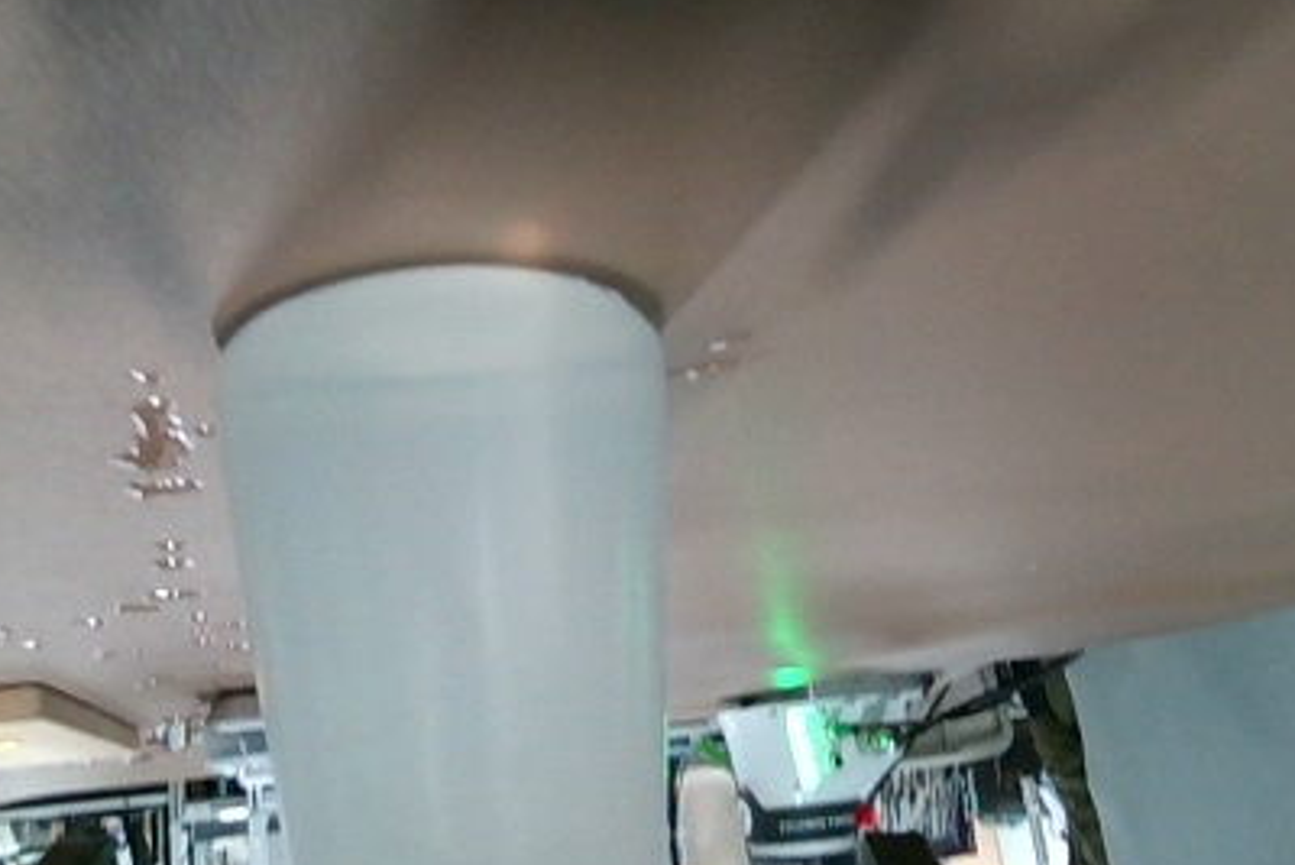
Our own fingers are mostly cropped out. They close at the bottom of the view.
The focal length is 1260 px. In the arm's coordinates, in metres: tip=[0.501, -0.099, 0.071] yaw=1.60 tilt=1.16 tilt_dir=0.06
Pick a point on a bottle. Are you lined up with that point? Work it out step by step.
Bottle: at (458, 681)
Where the gripper would land, going straight down: (480, 650)
Error right in the picture ~ -0.003 m
Error up in the picture ~ -0.003 m
Picture right, in the arm's axes = (cos(yaw), sin(yaw)) = (cos(1.60), sin(1.60)) = (-0.029, 1.000)
Picture up, in the arm's axes = (-sin(yaw), cos(yaw)) = (-1.000, -0.029)
Move = error right * picture right + error up * picture up = -0.003 * (-0.029, 1.000) + (-0.003) * (-1.000, -0.029) = (0.003, -0.003) m
New position = tip + move = (0.501, -0.099) + (0.003, -0.003) = (0.504, -0.102) m
Distance to move = sqrt(0.003**2 + (-0.003)**2) = 0.004 m
Lined up (within 0.02 m)? 0.004 < 0.02, so yes
